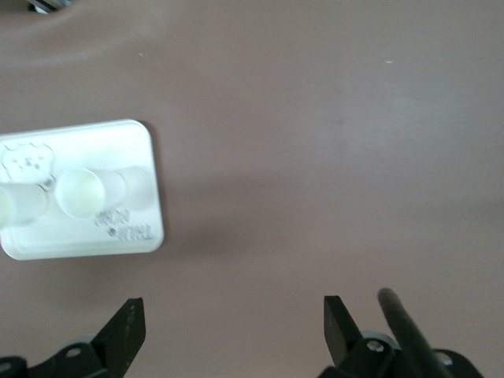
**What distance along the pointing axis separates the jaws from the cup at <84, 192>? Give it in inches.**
11.8 in.

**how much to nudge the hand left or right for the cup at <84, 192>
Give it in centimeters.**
Left 24.1 cm.

